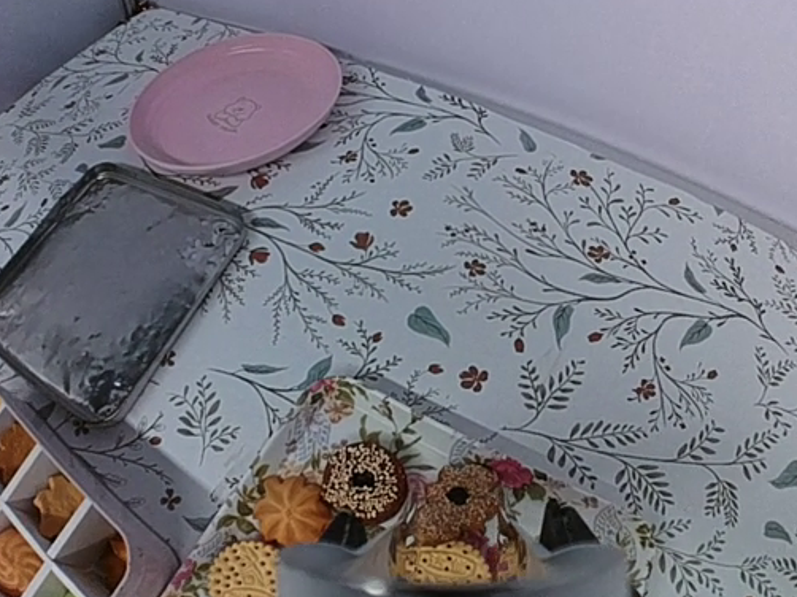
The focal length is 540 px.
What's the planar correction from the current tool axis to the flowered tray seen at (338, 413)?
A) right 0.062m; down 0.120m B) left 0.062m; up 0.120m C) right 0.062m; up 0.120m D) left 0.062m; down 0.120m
D)
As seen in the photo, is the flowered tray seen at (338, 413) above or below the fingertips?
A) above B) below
A)
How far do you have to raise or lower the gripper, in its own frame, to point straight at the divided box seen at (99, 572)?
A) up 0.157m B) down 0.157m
B)
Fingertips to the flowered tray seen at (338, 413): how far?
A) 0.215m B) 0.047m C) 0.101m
A)
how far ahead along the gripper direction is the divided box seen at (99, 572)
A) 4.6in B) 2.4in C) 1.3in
B)
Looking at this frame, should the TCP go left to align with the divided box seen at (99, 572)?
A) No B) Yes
B)
